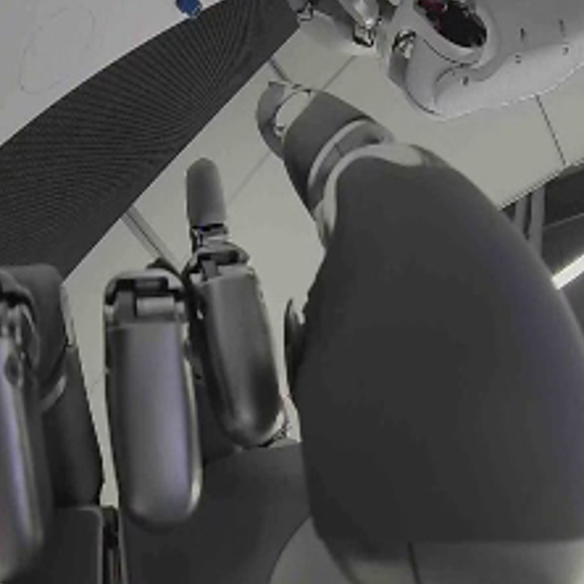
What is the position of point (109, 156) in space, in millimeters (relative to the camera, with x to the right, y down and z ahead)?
(-268, -152, 460)

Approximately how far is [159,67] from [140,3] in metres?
0.16

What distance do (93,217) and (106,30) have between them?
454 mm

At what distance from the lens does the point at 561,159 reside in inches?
46.71

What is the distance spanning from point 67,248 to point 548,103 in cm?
162.1

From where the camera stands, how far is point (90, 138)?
363mm

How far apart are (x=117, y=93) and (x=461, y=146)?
137.0cm

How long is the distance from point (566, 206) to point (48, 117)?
3206 mm

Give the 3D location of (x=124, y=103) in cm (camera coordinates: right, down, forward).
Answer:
(-20.6, -17.9, 37.8)

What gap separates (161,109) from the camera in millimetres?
517

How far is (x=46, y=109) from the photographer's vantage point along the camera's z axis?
0.781ft

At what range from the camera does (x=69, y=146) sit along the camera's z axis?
1.073 feet

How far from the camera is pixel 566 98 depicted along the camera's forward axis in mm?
1075

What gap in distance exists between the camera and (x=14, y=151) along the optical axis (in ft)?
0.78

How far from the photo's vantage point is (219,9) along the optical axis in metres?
0.40

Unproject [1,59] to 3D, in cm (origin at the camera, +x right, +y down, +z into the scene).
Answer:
(-16.8, -10.0, 14.4)

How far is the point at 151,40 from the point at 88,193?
26.6 centimetres

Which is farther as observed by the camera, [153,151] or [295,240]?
[295,240]

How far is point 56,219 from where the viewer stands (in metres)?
0.44
